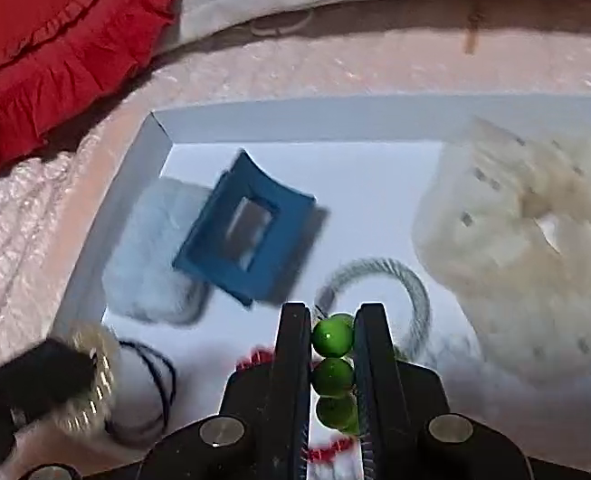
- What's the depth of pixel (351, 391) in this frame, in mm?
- 116 millimeters.
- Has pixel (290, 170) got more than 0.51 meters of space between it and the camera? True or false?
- False.
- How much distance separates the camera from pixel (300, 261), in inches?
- 11.7 inches.
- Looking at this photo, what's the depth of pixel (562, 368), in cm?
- 20.9 centimeters.
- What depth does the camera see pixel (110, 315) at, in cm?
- 31.4 centimeters.
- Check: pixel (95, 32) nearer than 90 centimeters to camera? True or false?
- True.
